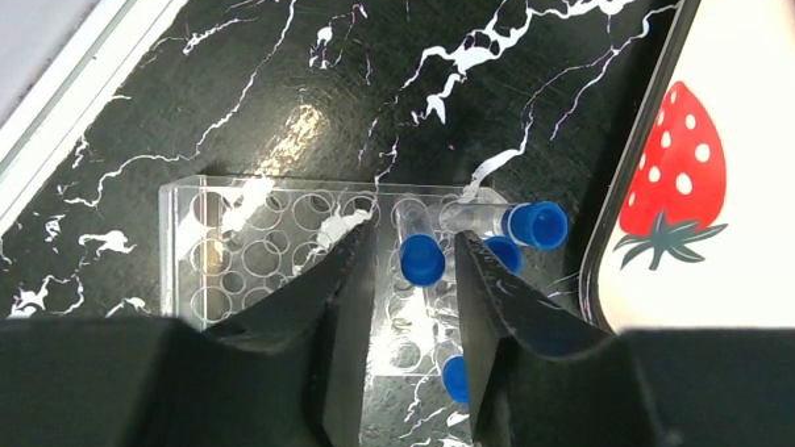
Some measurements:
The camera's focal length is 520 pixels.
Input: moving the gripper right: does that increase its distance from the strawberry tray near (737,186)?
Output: no
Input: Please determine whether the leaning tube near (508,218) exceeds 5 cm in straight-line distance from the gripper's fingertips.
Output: no
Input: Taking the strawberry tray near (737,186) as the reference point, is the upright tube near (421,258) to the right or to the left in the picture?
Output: left
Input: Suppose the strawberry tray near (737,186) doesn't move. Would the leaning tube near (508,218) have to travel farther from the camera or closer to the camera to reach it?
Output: farther
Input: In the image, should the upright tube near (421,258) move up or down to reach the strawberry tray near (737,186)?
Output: up
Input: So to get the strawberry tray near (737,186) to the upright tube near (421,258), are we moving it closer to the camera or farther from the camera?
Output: closer
